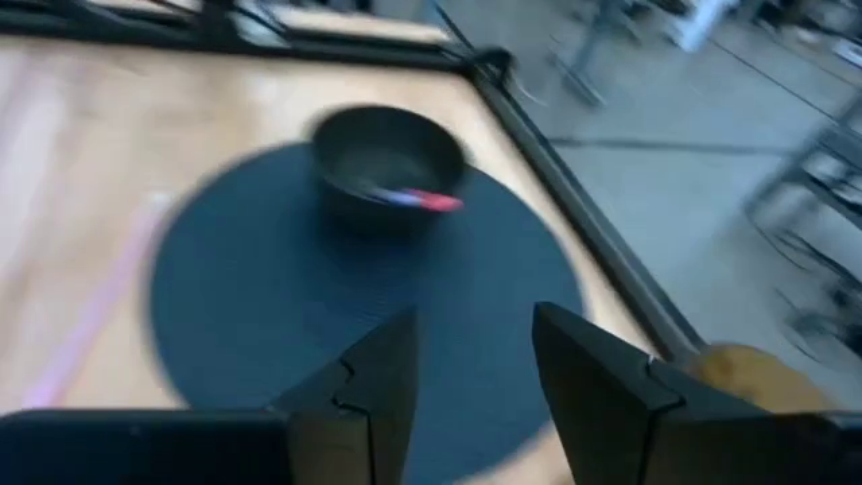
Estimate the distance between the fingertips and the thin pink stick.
29.5 centimetres
